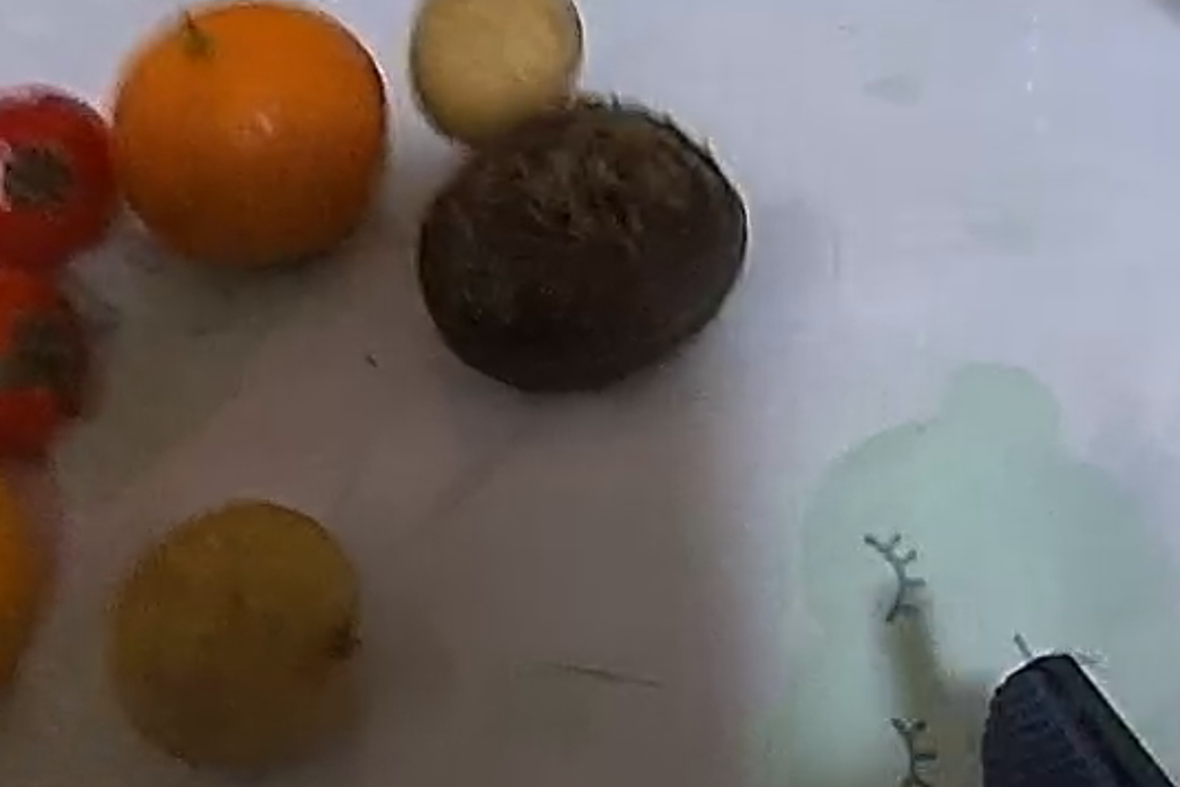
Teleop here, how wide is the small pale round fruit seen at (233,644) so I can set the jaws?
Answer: Roughly 0.026 meters.
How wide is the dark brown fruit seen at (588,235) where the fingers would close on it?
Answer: Something like 0.039 meters.
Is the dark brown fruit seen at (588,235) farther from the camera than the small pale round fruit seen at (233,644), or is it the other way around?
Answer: Probably the dark brown fruit.
